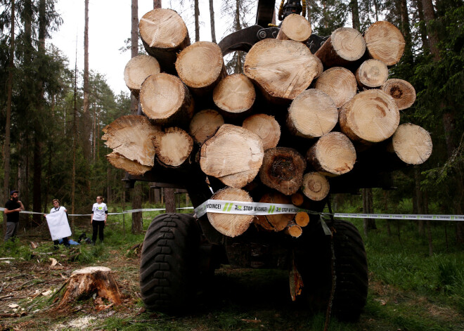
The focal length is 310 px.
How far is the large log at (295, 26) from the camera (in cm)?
311.3
